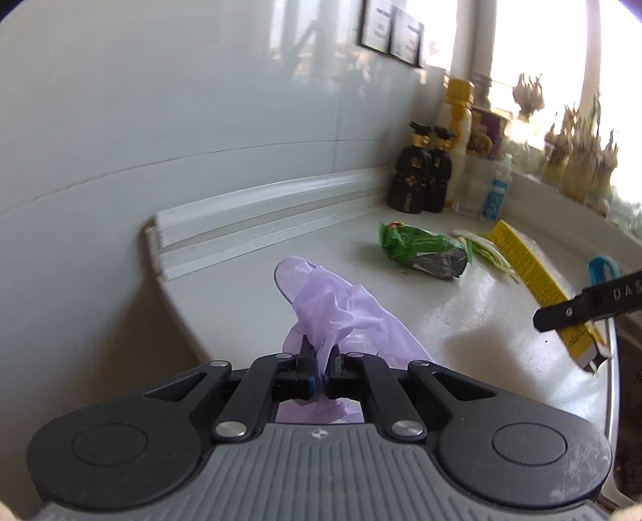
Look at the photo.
### Determine the distance from the spot at pixel (499, 365) to the yellow cap at (460, 90). I need it in inches.
Roughly 17 in.

### depth of the counter at (461, 320)
I need it in inches.
It's 10 in away.

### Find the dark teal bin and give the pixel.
This image doesn't seem to have a dark teal bin in it.

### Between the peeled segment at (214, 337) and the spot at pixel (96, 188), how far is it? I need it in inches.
There isn't a peeled segment in this view.

### Is there a green snack wrapper in view? Return a boolean.
True

